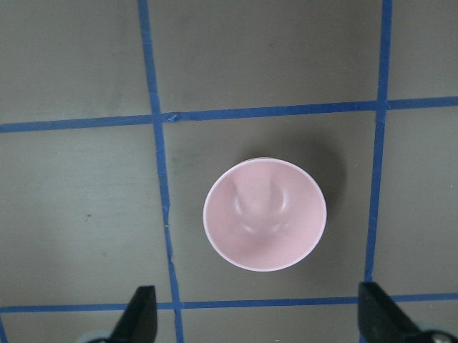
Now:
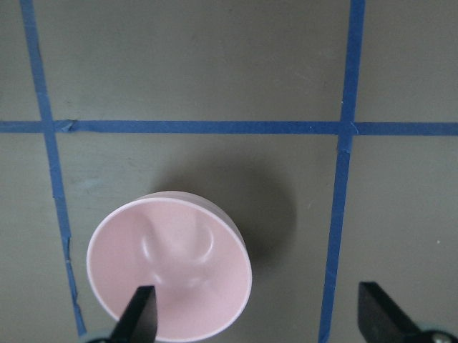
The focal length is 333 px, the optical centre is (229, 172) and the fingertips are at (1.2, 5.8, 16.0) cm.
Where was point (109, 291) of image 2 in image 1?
[218, 237]
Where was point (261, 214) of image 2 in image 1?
[319, 174]
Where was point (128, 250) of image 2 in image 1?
[226, 207]
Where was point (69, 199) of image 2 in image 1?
[170, 174]
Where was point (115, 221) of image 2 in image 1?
[222, 183]
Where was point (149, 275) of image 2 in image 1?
[242, 226]
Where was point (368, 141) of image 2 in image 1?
[398, 114]
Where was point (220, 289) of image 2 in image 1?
[297, 229]
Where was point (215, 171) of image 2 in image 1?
[284, 144]
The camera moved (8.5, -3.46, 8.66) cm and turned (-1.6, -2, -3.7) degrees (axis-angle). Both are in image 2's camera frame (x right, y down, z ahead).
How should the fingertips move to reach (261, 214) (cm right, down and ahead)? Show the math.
Match in image 1: (319, 174)
Lens distortion: small
Corrected for the turn = (319, 174) rotated by (1.6, 2, 3.7) degrees = (332, 171)
Parallax in x = 332 - 261 = 71 px
Pixels from centre = 332 - 229 = 103 px
Depth = (focal length × move right - pixels from centre × move ahead) / parallax = (333 × 8.5 - 103 × 8.66) / 71 = (2830.5 - 891.98) / 71 = 1938.52 / 71 = 27.3 cm
Right of the camera = (x - centre x) × depth / focal length = (261 - 229) × 27.3 / 333 = 2.6 cm
Down from the camera = (y - centre y) × depth / focal length = (214 - 172) × 27.3 / 333 = 3.4 cm
Offset = (right, down, depth) - fingertips = (2.6, 3.4, 27.3) - (1.2, 5.8, 16.0) = (1.4, -2.4, 11.3) cm
If I closed now, would that point be between the fingertips? no
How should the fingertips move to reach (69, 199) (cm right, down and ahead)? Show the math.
Match in image 1: (170, 174)
Lens distortion: small
Corrected for the turn = (170, 174) rotated by (1.6, 2, 3.7) degrees = (182, 161)
Parallax in x = 182 - 69 = 113 px
Pixels from centre = 182 - 229 = -47 px
Depth = (focal length × move right - pixels from centre × move ahead) / parallax = (333 × 8.5 - (-47) × 8.66) / 113 = (2830.5 - (-407.02)) / 113 = 3237.52 / 113 = 28.7 cm
Right of the camera = (x - centre x) × depth / focal length = (69 - 229) × 28.7 / 333 = -13.8 cm
Down from the camera = (y - centre y) × depth / focal length = (199 - 172) × 28.7 / 333 = 2.3 cm
Offset = (right, down, depth) - fingertips = (-13.8, 2.3, 28.7) - (1.2, 5.8, 16.0) = (-15.0, -3.5, 12.7) cm
If I closed now, would that point be between the fingertips? no
